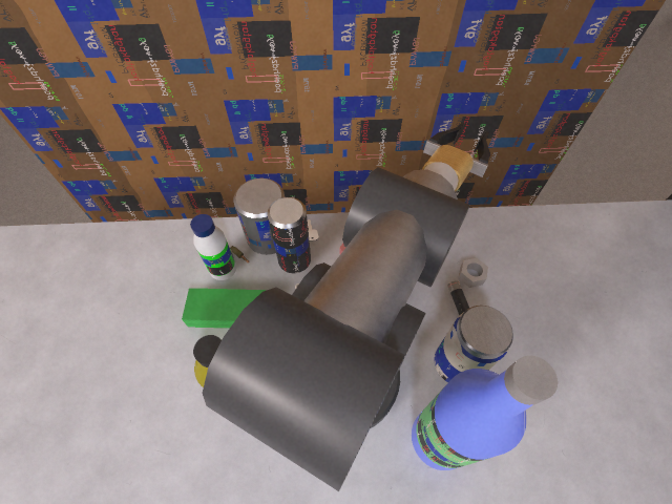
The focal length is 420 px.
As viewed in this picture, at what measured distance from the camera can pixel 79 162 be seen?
1045mm

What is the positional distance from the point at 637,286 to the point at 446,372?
1.176ft

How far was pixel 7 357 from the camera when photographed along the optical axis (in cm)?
59.9

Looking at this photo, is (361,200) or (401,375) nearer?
(361,200)

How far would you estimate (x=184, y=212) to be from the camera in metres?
1.24

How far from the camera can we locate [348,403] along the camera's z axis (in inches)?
10.73

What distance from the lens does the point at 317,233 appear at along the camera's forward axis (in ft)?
2.31

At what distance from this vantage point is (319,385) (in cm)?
27.8

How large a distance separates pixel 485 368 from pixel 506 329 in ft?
0.18

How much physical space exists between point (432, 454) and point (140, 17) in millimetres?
838

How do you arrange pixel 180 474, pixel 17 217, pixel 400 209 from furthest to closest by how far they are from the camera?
pixel 17 217, pixel 180 474, pixel 400 209

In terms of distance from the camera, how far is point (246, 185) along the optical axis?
62.0 centimetres

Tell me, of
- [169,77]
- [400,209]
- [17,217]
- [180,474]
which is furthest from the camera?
[17,217]

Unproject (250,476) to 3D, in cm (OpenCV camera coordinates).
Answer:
(-10.6, 27.8, 52.2)

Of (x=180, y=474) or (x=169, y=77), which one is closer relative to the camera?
(x=180, y=474)

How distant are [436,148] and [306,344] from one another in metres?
0.44

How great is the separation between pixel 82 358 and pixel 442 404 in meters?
0.51

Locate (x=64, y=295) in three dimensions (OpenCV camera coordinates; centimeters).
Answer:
(-41.9, 6.7, 64.9)

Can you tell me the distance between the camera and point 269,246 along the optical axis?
2.166 ft

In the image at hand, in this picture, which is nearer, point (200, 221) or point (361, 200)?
point (361, 200)

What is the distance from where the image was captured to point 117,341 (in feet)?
2.00

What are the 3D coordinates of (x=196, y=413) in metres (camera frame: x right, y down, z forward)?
(-0.185, 0.215, 0.560)

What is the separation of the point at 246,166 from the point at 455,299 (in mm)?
681
